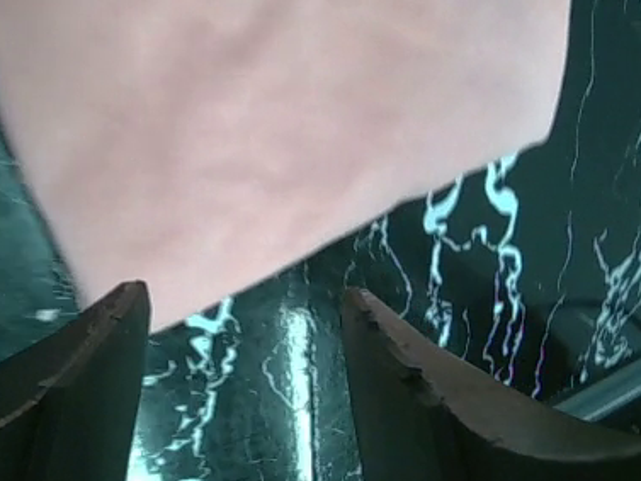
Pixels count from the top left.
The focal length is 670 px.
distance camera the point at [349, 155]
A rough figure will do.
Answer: roughly 11 inches
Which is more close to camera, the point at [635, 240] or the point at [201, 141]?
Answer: the point at [201, 141]
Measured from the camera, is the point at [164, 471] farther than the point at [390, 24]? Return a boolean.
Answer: true
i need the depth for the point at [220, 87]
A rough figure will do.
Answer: roughly 9 inches
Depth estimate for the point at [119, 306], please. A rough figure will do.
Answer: roughly 5 inches
